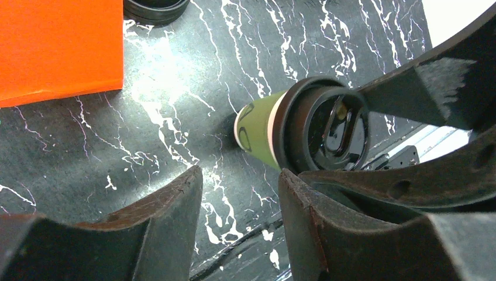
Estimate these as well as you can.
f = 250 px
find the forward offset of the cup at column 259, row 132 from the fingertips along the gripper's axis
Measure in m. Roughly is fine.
0.06
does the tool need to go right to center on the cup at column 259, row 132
yep
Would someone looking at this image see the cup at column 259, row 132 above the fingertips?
yep
